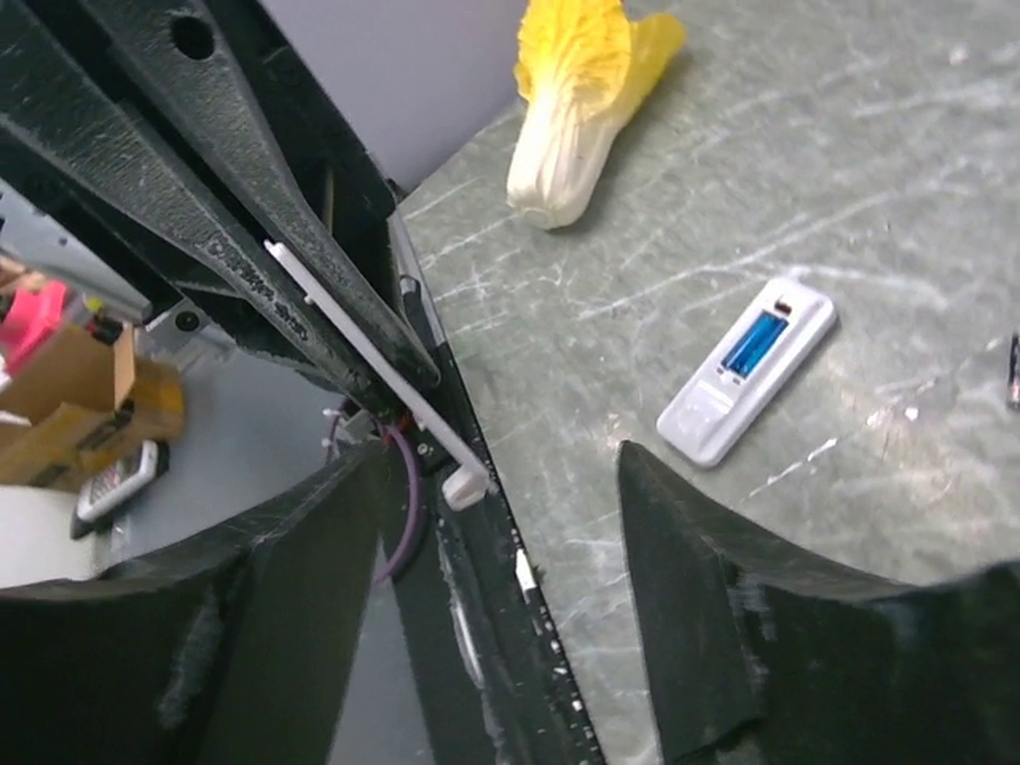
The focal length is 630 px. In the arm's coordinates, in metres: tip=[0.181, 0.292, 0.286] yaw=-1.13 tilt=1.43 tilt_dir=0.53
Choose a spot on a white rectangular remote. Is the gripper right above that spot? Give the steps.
White rectangular remote: at (788, 319)
Spot straight below the gripper: (499, 457)
Error right in the image: about 0.046 m
Error up in the image: about 0.172 m
Image right, in the arm's axes = (cos(yaw), sin(yaw)) = (cos(-1.13), sin(-1.13)) = (0.427, -0.904)
Image up, in the arm's axes = (-sin(yaw), cos(yaw)) = (0.904, 0.427)
Move = error right * image right + error up * image up = 0.046 * (0.427, -0.904) + 0.172 * (0.904, 0.427) = (0.175, 0.032) m
Goal = tip + move = (0.181, 0.292) + (0.175, 0.032) = (0.356, 0.324) m
Length of the move = sqrt(0.175^2 + 0.032^2) = 0.178 m
Lined up (within 0.02 m)? 0.178 >= 0.02, so no
